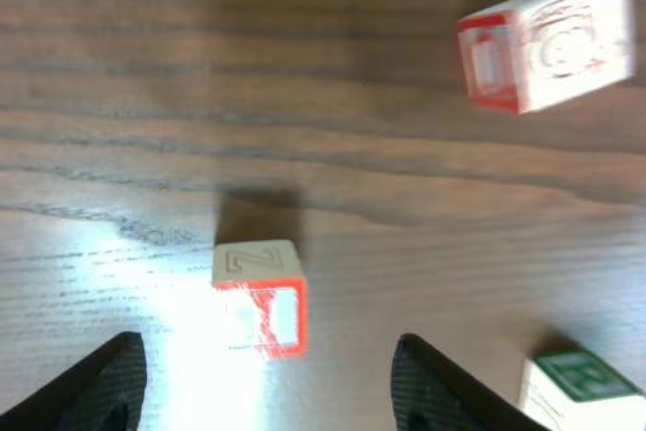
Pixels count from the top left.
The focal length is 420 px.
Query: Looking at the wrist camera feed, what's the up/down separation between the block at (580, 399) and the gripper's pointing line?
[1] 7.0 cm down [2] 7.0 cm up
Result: [1] 7.0 cm down
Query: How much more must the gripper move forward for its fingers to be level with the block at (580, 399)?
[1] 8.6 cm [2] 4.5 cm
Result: [2] 4.5 cm
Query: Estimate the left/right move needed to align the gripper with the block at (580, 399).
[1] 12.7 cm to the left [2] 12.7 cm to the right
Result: [2] 12.7 cm to the right
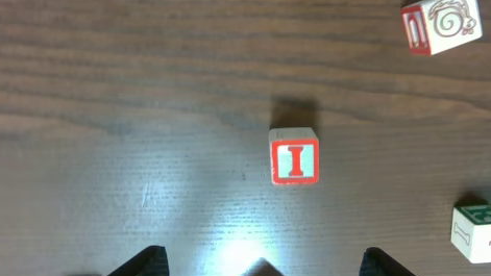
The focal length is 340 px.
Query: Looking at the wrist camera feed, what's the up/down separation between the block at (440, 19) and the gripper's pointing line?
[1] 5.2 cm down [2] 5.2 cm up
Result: [2] 5.2 cm up
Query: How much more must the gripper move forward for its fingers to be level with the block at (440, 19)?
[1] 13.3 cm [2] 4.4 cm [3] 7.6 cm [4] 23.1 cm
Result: [1] 13.3 cm
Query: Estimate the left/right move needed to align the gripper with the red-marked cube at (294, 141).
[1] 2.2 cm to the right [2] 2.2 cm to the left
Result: [1] 2.2 cm to the right
